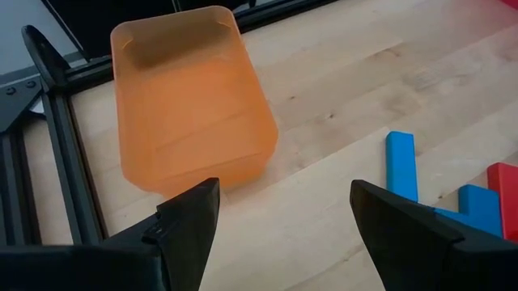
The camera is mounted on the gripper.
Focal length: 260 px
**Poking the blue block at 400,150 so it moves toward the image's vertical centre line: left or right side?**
Right

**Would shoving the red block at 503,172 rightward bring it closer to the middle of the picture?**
No

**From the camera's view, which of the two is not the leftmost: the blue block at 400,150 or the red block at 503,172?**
The red block

